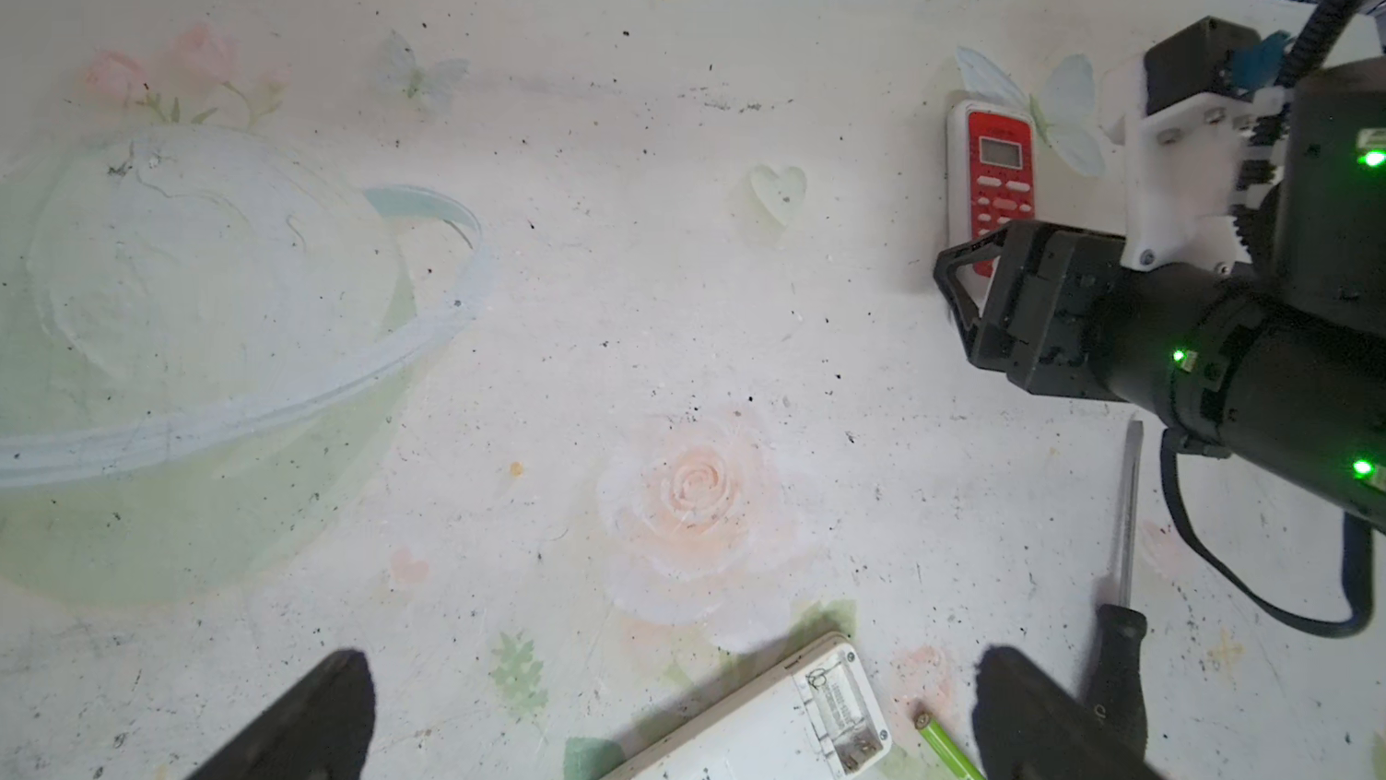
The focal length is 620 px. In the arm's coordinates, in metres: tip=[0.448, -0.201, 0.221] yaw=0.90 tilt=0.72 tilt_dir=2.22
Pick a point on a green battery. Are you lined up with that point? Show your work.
Green battery: at (950, 754)
Where the gripper would land if lowered straight down: (578, 556)
Gap right in the image ≈ 0.183 m
Gap up in the image ≈ -0.092 m
Image right, in the arm's axes = (cos(yaw), sin(yaw)) = (cos(0.90), sin(0.90)) = (0.622, 0.783)
Image up, in the arm's axes = (-sin(yaw), cos(yaw)) = (-0.783, 0.622)
Move = gap right * image right + gap up * image up = 0.183 * (0.622, 0.783) + (-0.092) * (-0.783, 0.622) = (0.186, 0.086) m
Target = tip + move = (0.448, -0.201) + (0.186, 0.086) = (0.634, -0.115) m
Distance to move = sqrt(0.186^2 + 0.086^2) = 0.205 m
Lined up (within 0.02 m)? 0.205 >= 0.02, so no
